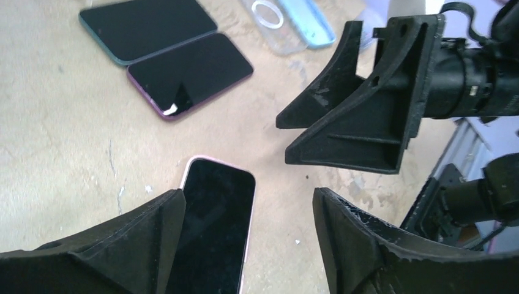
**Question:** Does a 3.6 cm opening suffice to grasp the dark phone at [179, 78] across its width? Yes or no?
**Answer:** No.

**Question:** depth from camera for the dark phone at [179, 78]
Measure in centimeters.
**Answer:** 28.4 cm.

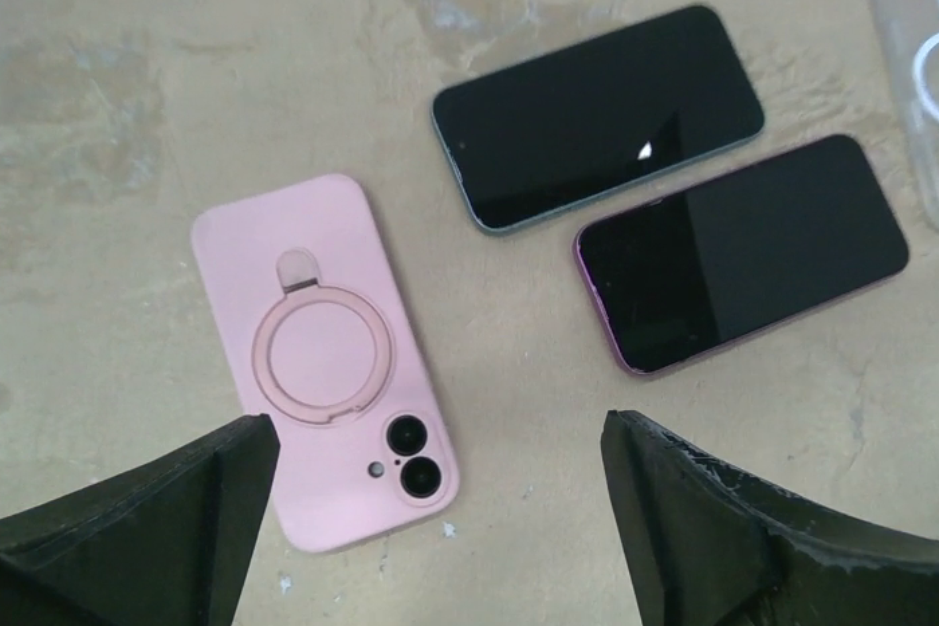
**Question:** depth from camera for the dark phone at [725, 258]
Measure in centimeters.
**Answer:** 25.3 cm.

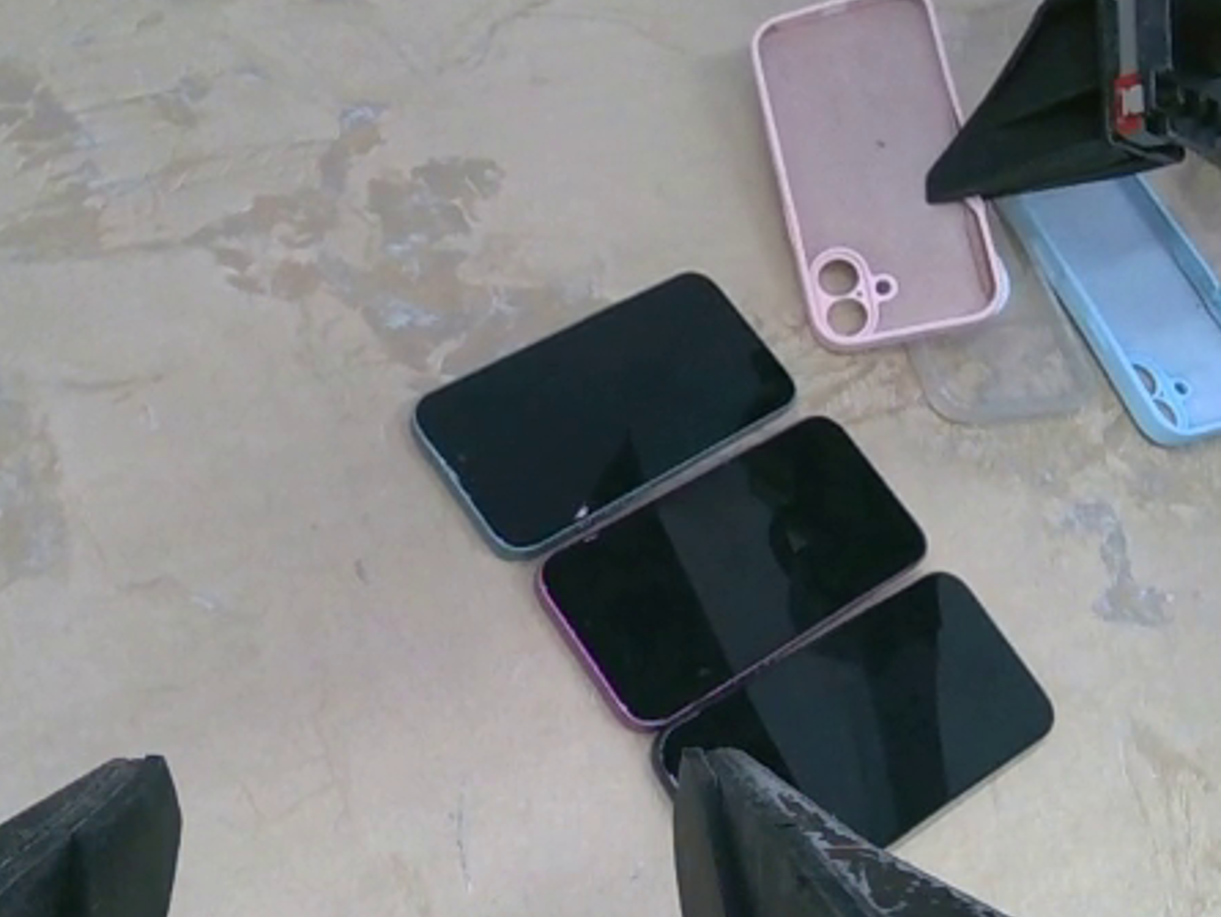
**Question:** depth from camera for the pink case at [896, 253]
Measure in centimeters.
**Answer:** 48.0 cm.

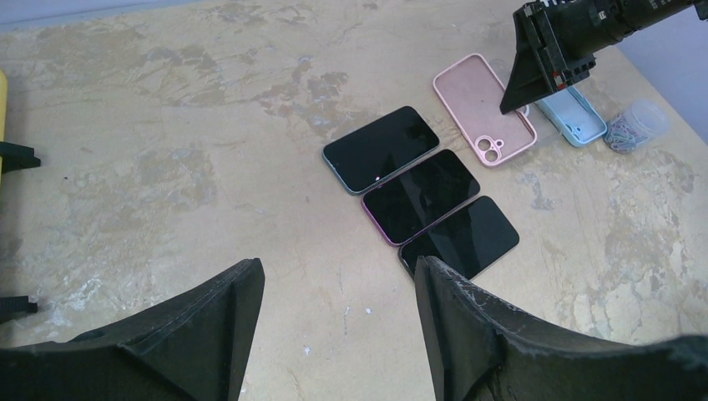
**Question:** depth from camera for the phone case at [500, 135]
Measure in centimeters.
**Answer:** 49.0 cm.

